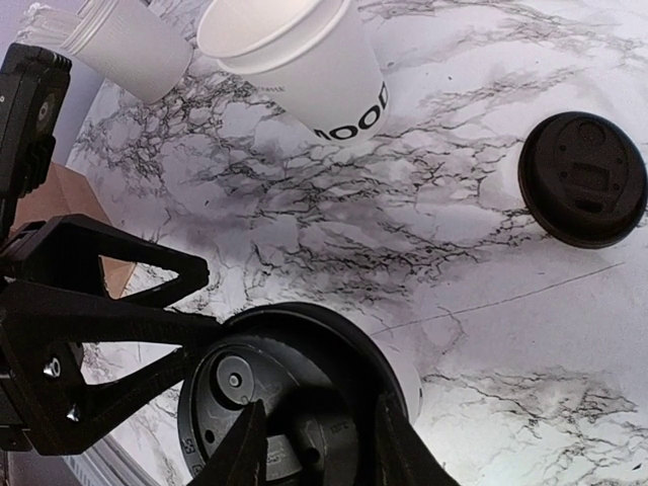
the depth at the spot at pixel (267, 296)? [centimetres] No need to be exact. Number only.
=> 25
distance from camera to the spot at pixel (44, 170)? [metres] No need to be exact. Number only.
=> 0.11
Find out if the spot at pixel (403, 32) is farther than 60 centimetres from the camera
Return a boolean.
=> false
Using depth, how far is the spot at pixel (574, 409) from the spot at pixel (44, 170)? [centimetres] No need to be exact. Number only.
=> 29
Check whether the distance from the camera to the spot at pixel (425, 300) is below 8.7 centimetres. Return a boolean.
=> false
